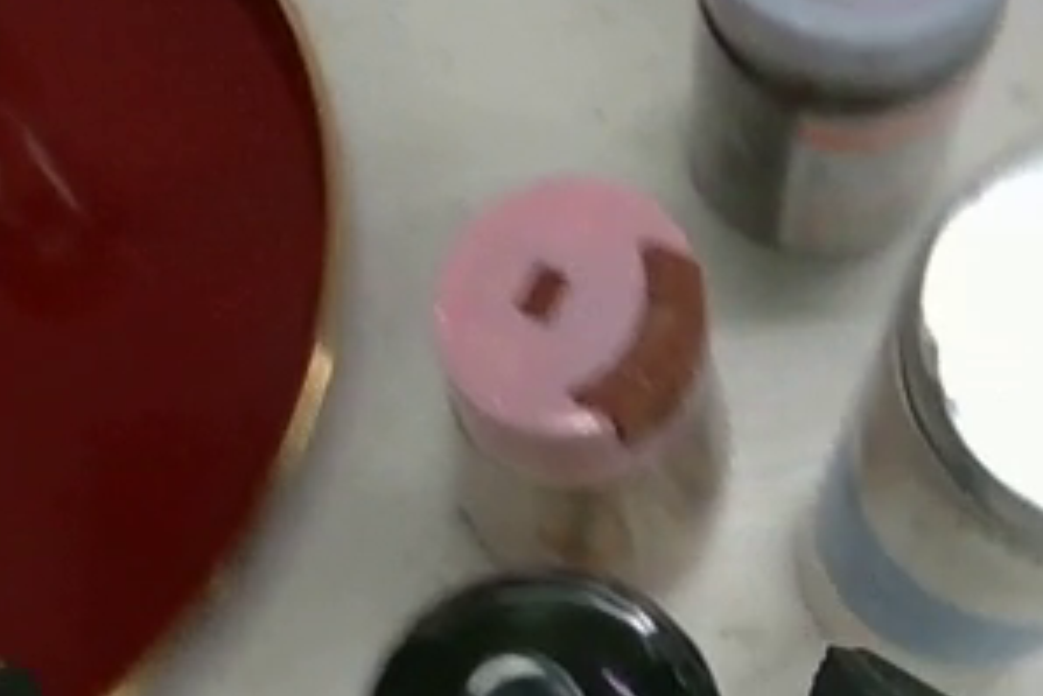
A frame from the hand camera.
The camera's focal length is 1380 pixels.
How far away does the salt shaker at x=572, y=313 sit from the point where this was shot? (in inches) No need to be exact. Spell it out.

Nine inches

